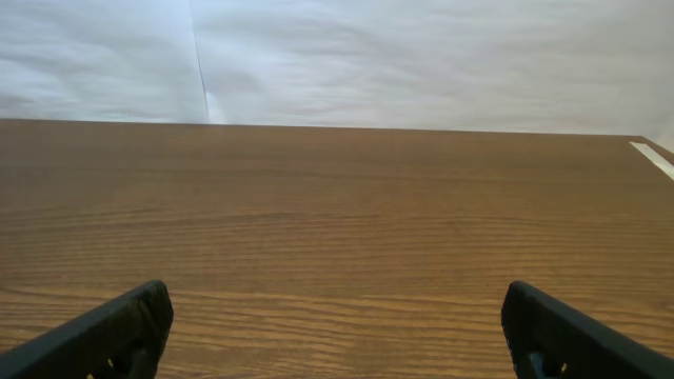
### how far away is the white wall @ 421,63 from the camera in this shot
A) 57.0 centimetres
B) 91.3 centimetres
A)

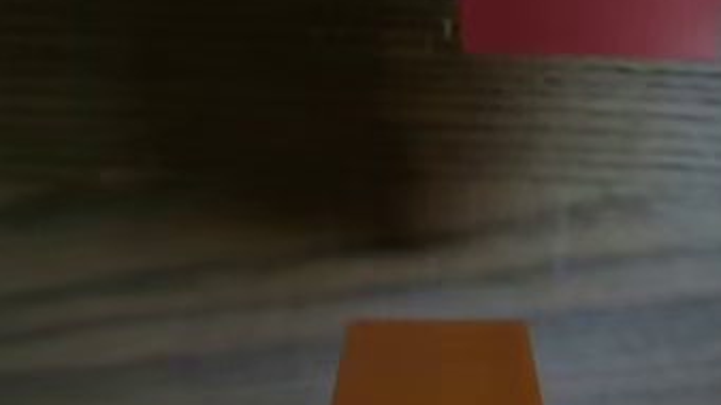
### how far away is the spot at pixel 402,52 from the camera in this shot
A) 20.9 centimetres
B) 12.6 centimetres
B)

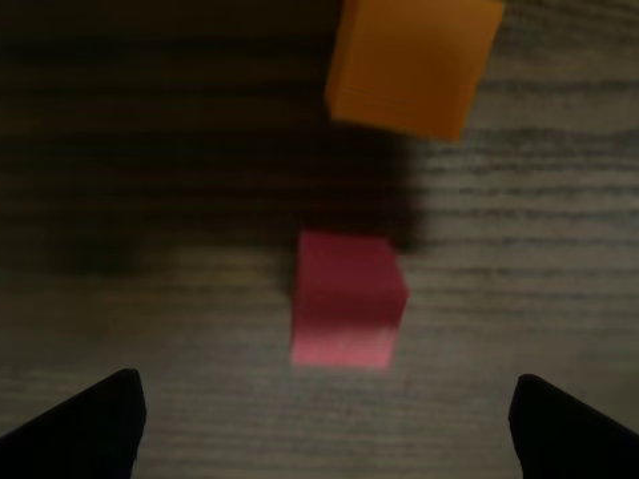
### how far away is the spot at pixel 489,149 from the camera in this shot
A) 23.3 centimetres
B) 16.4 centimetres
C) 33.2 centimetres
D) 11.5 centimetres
D)

